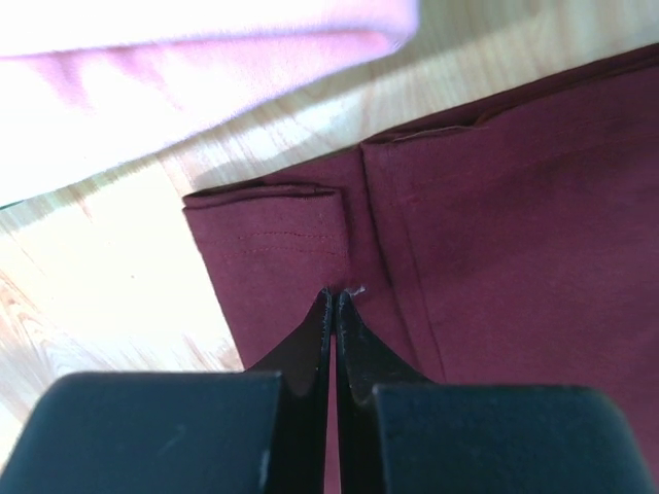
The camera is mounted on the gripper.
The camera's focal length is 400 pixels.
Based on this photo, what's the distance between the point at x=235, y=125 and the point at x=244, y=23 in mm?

Around 95 mm.

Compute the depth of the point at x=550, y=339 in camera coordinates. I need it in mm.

Around 173 mm.

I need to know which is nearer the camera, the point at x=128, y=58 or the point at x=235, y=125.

The point at x=128, y=58.

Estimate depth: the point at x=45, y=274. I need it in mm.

Around 205 mm.

